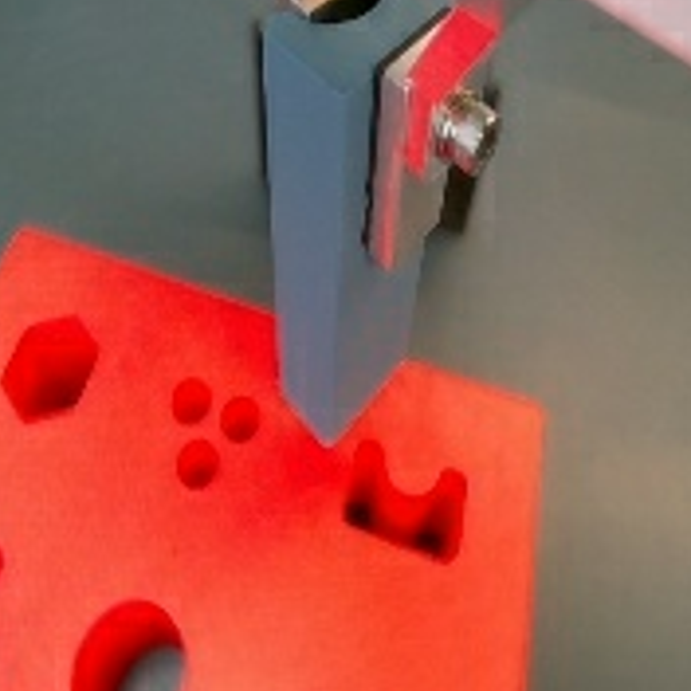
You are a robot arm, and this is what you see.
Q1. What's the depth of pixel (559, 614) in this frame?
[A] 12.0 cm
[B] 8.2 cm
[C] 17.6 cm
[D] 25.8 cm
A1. D

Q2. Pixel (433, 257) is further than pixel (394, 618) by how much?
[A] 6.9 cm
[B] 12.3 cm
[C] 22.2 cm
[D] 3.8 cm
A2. B

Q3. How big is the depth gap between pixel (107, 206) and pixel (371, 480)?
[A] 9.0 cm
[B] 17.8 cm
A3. A

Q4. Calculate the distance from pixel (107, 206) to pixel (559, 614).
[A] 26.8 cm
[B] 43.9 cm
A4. A

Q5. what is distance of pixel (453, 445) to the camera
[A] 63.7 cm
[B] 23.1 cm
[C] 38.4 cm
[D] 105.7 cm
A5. B

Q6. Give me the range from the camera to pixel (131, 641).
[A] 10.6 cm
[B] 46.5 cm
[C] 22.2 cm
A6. C

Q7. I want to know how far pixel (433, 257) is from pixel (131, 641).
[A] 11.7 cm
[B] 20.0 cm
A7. B

